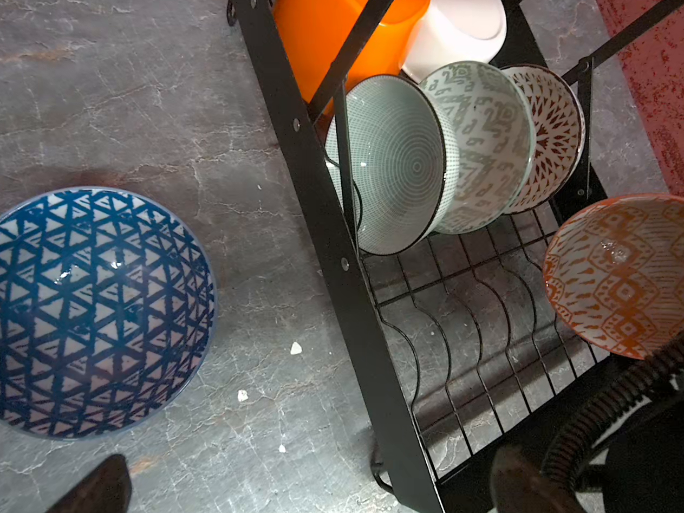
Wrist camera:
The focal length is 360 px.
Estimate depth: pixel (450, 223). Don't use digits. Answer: three hundred nine millimetres
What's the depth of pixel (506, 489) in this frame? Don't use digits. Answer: ninety-one millimetres
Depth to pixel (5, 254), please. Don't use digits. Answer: one hundred sixty-eight millimetres
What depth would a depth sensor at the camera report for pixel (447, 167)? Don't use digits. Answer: two hundred eighteen millimetres
